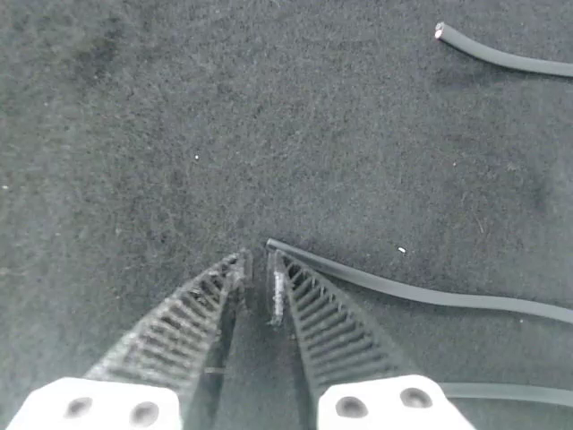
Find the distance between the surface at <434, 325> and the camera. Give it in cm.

15.4 centimetres

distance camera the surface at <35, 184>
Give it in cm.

13.0 centimetres

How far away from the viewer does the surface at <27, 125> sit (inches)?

5.2 inches

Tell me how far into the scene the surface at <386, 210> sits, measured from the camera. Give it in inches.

6.1 inches

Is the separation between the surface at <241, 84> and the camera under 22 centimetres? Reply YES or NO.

YES

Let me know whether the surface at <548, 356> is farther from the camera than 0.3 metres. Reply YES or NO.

NO

